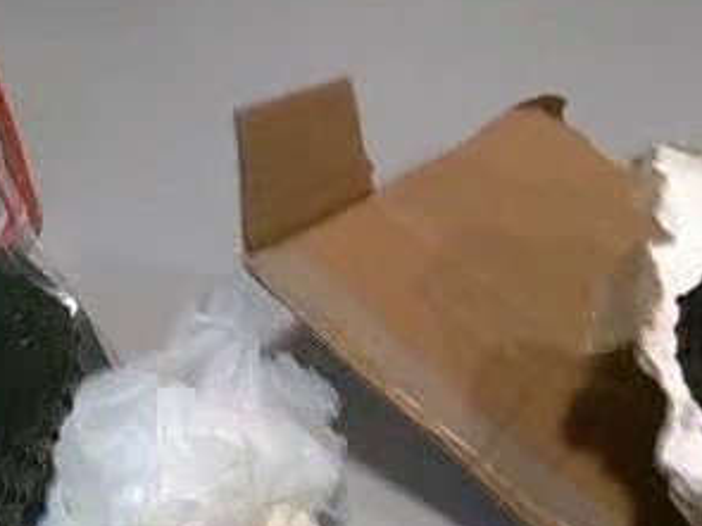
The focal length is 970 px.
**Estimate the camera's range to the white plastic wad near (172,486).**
Approx. 15.6 cm

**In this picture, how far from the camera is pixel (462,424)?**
Approx. 18.1 cm

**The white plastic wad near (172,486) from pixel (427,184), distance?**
Approx. 11.4 cm

